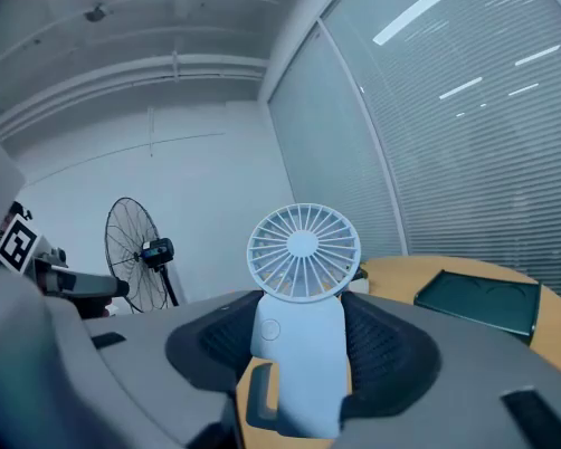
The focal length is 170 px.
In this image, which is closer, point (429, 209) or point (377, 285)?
point (377, 285)

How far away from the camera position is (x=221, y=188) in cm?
179.8

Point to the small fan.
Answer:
(303, 306)

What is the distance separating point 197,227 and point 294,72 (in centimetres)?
177.7

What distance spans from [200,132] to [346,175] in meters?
1.731

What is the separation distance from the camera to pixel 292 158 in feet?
5.342

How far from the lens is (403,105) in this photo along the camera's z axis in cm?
56.4

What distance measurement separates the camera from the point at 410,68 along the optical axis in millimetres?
450

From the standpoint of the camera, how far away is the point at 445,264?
43.6 centimetres

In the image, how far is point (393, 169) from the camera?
0.738 metres

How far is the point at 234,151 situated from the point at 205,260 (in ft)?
4.123

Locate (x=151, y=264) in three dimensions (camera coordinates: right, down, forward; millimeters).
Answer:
(-857, 273, 999)

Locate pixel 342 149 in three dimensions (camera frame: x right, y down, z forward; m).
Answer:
(0.410, -0.507, 1.014)

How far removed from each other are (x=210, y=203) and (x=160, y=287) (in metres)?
0.942

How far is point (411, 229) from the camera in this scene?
0.738 meters

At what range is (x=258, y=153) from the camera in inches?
76.47

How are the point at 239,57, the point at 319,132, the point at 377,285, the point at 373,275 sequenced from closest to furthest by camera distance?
the point at 377,285 → the point at 373,275 → the point at 319,132 → the point at 239,57
